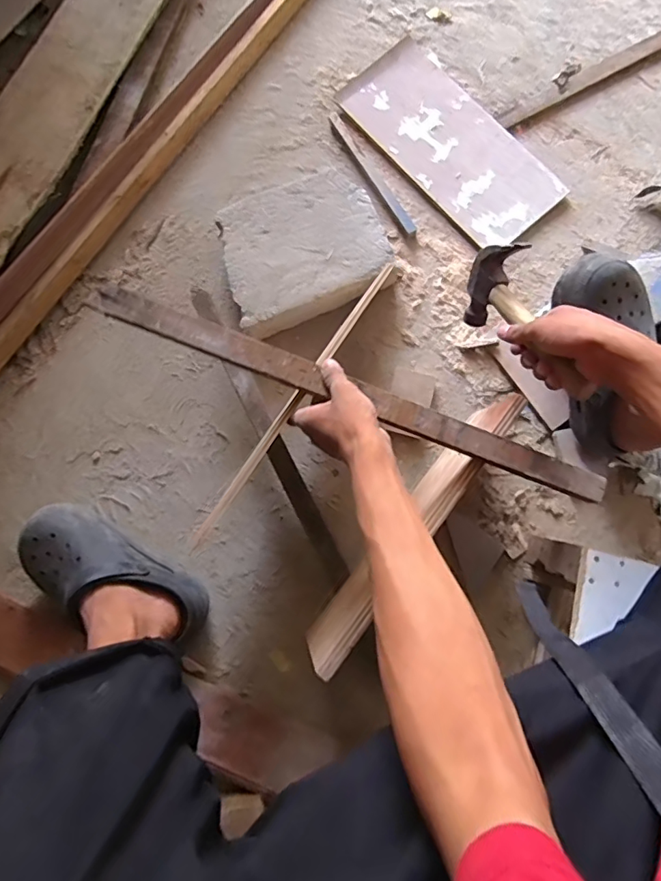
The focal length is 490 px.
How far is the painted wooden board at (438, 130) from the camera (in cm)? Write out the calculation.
Edges: (368, 66), (531, 228)
True span: about 39.1 cm
Span in pixels = sqrt((531 - 368)^2 + (228 - 66)^2) = 230 px
Distance from the camera = focal length * true span / span in pixels = 490 * 39.1 / 230 = 83.3 cm
